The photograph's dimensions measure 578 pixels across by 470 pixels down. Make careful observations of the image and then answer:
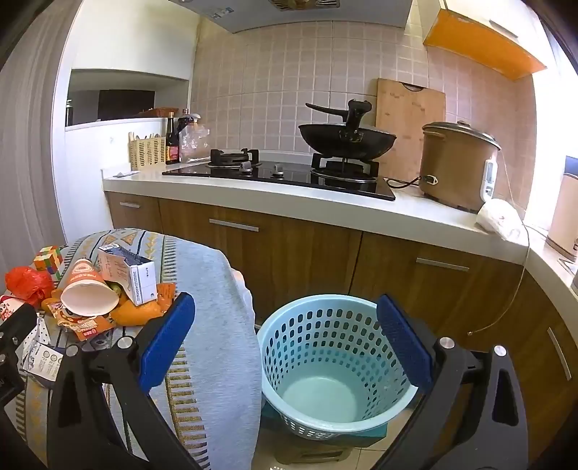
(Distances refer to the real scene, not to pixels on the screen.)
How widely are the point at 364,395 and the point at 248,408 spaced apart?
0.331m

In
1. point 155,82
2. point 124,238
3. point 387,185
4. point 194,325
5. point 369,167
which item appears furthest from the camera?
point 155,82

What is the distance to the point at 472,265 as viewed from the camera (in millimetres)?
376

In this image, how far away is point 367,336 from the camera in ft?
1.322

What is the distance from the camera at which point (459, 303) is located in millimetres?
418

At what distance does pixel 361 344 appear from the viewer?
41.6 cm

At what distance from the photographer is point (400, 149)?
2.594ft

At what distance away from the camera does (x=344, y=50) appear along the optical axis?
0.724m

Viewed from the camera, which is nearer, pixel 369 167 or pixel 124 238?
pixel 124 238

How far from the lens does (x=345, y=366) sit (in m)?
0.451

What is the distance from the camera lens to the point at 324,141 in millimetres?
574

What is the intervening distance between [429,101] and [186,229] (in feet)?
3.437

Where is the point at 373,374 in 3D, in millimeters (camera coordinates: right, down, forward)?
(180, 296, 383)

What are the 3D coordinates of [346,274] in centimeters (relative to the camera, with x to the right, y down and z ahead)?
(13.1, 9.0, 49.4)

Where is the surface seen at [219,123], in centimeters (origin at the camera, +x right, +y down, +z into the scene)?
(-37.2, -59.9, 105.0)

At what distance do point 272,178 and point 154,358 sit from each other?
0.535 meters

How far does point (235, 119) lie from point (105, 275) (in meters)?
1.003

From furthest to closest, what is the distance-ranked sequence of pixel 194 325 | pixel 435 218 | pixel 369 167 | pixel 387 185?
pixel 369 167
pixel 387 185
pixel 435 218
pixel 194 325

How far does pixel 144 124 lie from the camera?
2.643ft

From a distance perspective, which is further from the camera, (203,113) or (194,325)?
(203,113)

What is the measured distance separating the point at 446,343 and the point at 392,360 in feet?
1.193

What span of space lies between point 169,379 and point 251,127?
1.081m

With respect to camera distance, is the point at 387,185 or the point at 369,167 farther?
the point at 369,167
